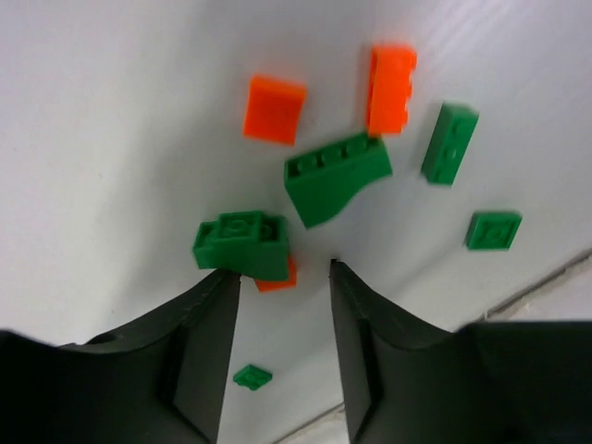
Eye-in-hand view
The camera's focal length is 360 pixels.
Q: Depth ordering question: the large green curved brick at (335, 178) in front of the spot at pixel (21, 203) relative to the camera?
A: yep
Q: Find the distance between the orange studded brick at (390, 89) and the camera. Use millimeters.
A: 100 mm
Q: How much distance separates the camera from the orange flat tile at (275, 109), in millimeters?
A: 105 mm
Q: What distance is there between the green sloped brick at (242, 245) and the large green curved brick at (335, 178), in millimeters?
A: 40 mm
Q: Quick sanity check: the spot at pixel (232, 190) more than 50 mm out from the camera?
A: yep
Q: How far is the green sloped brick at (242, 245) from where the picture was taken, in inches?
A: 4.9 in
